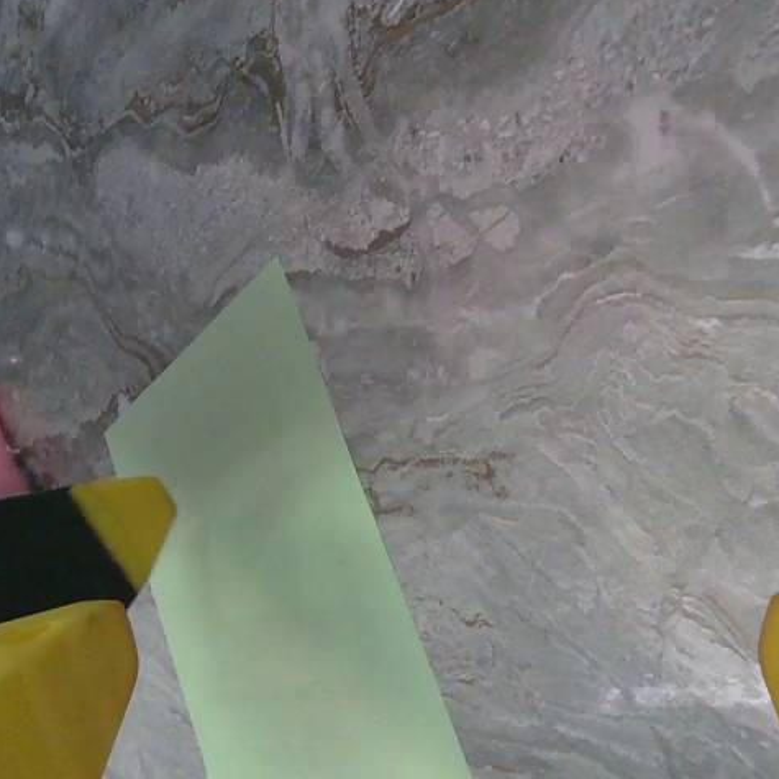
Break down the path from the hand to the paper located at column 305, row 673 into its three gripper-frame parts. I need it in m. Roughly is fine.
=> left: 0.06, down: 0.15, forward: 0.12
